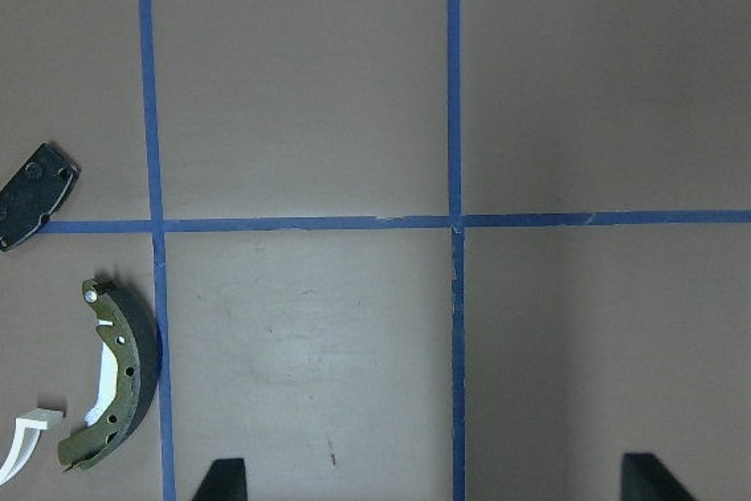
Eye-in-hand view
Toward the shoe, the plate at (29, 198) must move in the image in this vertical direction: down.
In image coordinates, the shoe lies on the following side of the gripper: left.
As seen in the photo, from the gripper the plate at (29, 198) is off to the left.
